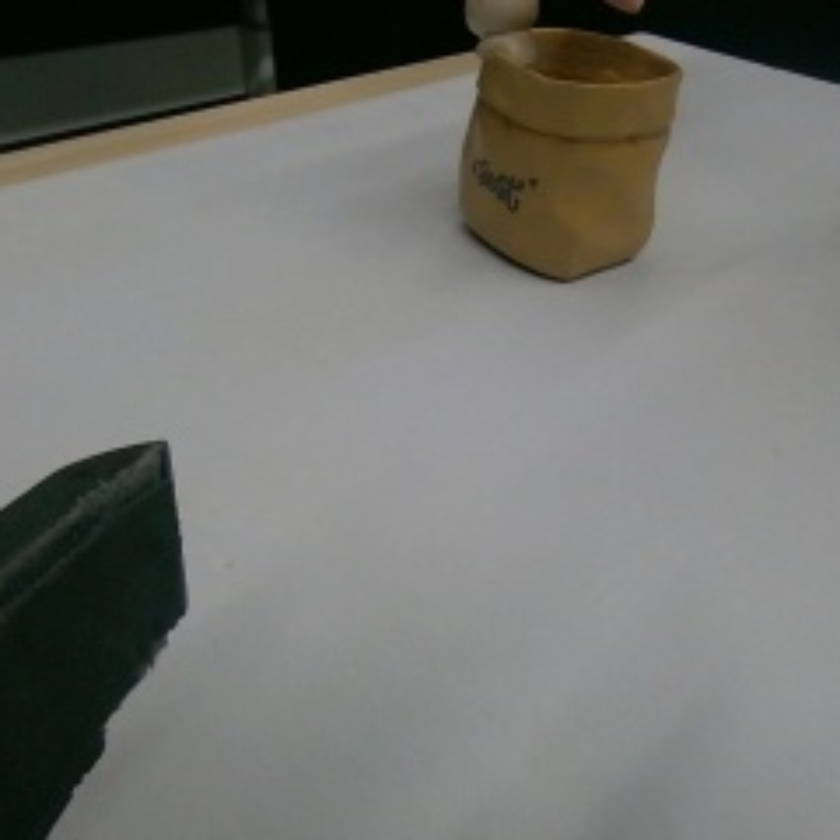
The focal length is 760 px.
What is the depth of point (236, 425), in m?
0.229
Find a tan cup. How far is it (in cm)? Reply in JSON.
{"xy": [579, 92], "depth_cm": 26.0}
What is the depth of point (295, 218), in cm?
33.5
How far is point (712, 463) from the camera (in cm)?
23.2
